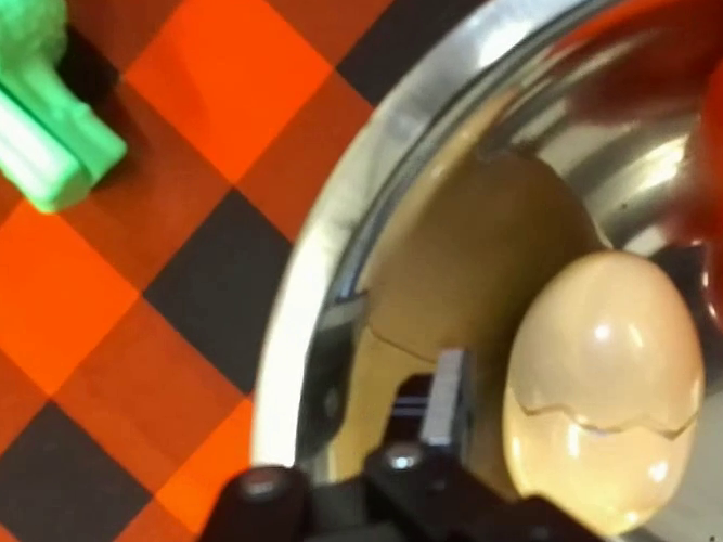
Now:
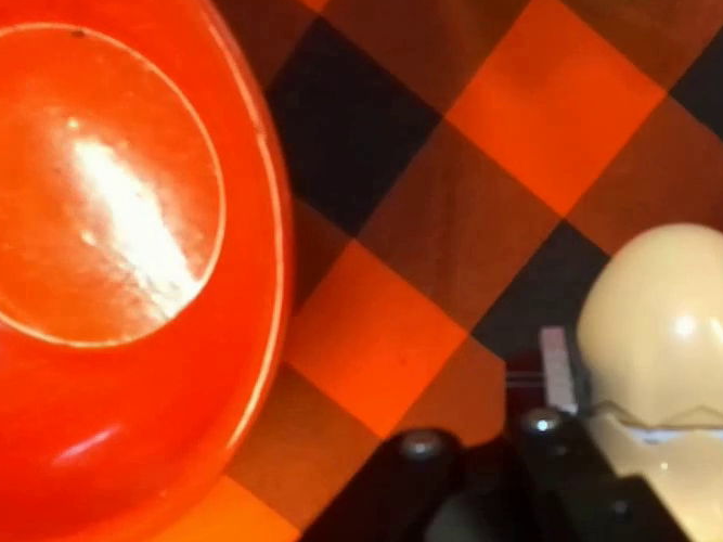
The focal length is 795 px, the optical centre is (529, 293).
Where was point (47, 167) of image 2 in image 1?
out of view
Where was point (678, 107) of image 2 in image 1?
[148, 306]
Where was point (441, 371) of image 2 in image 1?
out of view
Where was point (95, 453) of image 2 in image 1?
out of view
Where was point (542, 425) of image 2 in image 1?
on the gripper
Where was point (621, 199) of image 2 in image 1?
[101, 384]
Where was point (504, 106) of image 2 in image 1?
out of view
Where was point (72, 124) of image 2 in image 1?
out of view
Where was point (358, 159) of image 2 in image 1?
out of view
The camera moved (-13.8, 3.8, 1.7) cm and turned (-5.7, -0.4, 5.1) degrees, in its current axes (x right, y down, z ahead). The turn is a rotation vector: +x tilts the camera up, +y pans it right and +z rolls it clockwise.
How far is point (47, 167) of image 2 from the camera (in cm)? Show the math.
Match in image 1: out of view, so can't triangulate
Depth ≈ 21.3 cm
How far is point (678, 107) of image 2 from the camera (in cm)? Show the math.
Match in image 1: (148, 306)
Lens distortion: small
Corrected for the turn = (148, 306) rotated by (5.7, 0.4, -5.1) degrees = (153, 261)
Shift in x = 153 - 678 = -525 px
Pixels from centre = 153 - 529 = -376 px
Depth = (focal length · move right - pixels from centre · move ahead) / shift = (795 · (-13.8) - (-376) · 1.7) / (-525) = (-10971 - (-639.2)) / (-525) = -10331.8 / (-525) = 19.7 cm
